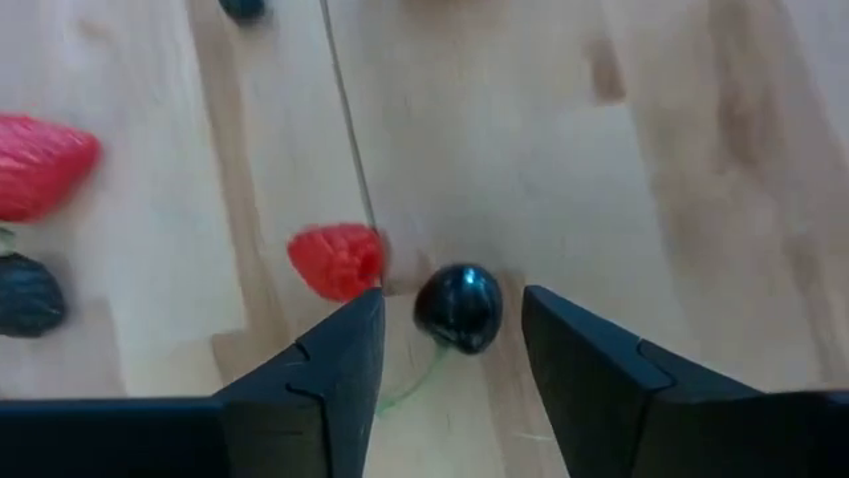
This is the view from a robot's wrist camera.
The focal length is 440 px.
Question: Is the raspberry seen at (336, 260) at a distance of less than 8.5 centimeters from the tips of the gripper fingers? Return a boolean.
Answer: True

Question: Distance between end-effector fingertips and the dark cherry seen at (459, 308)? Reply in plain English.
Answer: From the fingertips, the distance to the dark cherry seen at (459, 308) comes to 0.7 centimeters.

